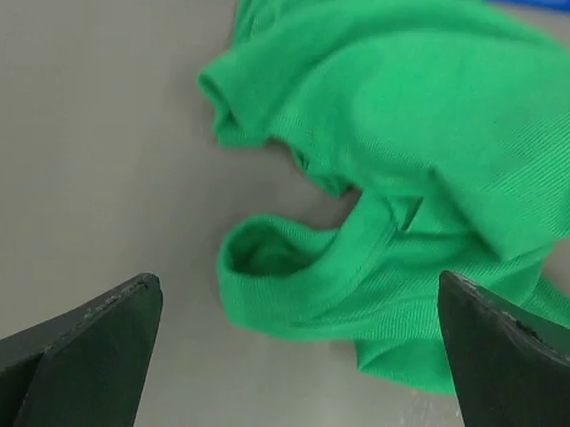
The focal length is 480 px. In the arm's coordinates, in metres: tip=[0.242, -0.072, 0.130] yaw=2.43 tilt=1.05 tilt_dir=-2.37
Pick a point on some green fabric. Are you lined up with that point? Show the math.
Green fabric: at (484, 138)
Spot straight below the gripper: (275, 291)
Error right in the image ≈ 0.089 m
Error up in the image ≈ 0.066 m
Image right, in the arm's axes = (cos(yaw), sin(yaw)) = (cos(2.43), sin(2.43)) = (-0.757, 0.653)
Image up, in the arm's axes = (-sin(yaw), cos(yaw)) = (-0.653, -0.757)
Move = error right × image right + error up × image up = 0.089 × (-0.757, 0.653) + 0.066 × (-0.653, -0.757) = (-0.110, 0.008) m
Goal = tip + move = (0.242, -0.072) + (-0.110, 0.008) = (0.132, -0.064) m
Length of the move = √((-0.110)² + 0.008²) = 0.110 m
Lined up (within 0.02 m)? 0.110 ≥ 0.02, so no
